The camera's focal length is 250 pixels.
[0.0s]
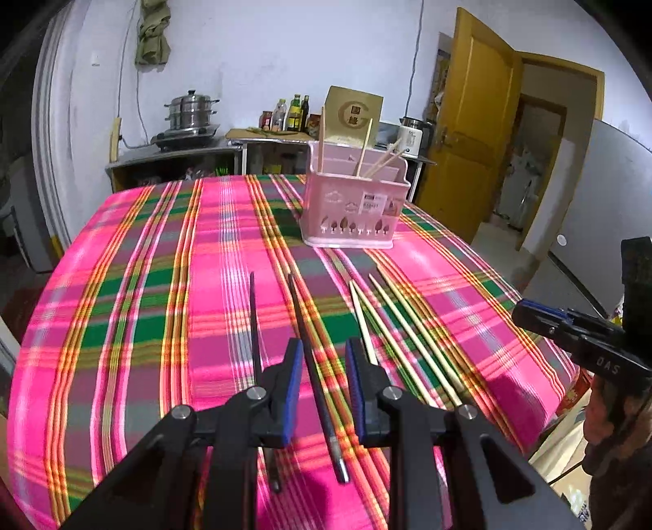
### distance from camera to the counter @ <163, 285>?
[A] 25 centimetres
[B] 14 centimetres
[A] 25 centimetres

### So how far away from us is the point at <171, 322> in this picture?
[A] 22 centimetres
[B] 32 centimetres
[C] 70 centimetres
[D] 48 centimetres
[A] 22 centimetres

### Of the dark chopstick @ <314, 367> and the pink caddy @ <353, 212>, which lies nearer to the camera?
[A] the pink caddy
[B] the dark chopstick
[B] the dark chopstick

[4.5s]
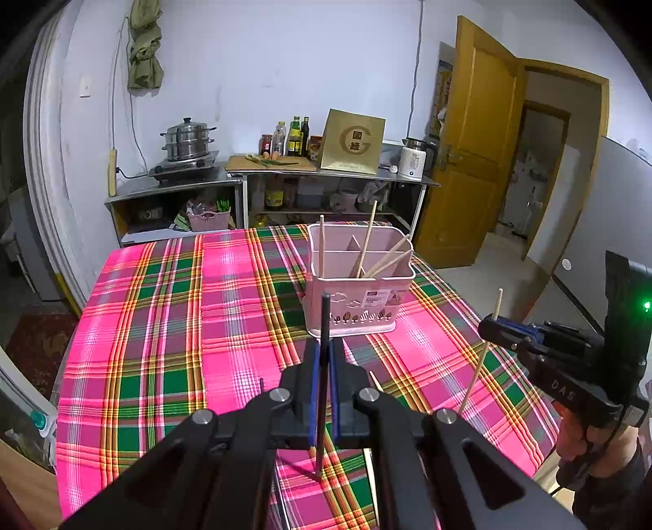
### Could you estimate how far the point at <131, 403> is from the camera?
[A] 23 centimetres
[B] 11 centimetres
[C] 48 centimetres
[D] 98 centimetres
[A] 23 centimetres

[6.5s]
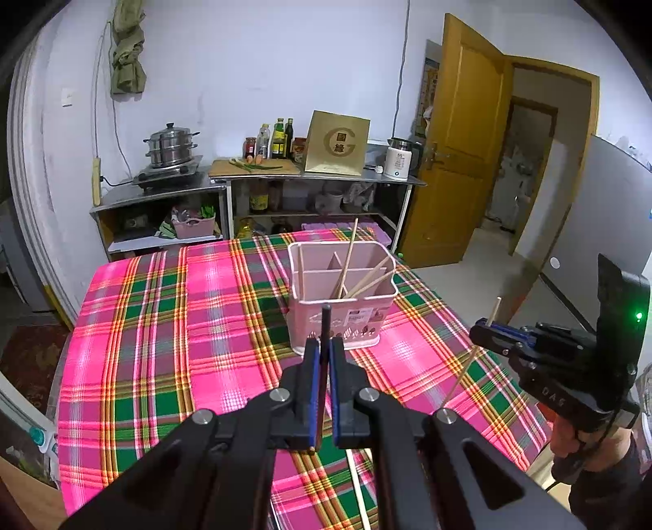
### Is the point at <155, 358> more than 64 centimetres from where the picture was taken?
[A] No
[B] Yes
[A] No

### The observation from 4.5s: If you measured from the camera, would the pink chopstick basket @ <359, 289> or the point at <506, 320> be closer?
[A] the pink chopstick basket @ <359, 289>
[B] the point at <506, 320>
[B] the point at <506, 320>

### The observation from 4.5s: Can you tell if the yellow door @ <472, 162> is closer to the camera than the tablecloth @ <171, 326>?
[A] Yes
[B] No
[B] No

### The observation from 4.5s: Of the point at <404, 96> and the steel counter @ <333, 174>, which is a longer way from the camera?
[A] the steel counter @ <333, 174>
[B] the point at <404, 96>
[B] the point at <404, 96>

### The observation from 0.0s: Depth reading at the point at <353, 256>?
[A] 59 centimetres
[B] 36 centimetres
[B] 36 centimetres

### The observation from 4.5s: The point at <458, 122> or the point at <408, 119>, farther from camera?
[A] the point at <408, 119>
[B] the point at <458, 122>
[A] the point at <408, 119>

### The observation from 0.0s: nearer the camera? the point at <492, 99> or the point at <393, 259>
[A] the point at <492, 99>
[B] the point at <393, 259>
[B] the point at <393, 259>

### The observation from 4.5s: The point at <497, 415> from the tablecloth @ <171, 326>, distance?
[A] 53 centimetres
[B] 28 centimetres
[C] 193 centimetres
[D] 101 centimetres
[A] 53 centimetres

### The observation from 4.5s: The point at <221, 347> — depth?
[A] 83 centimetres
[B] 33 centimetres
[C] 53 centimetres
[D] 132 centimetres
[B] 33 centimetres

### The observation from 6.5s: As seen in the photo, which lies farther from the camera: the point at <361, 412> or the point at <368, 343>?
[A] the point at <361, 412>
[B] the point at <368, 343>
[B] the point at <368, 343>

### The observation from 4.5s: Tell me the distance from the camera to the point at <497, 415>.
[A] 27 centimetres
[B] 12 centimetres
[A] 27 centimetres

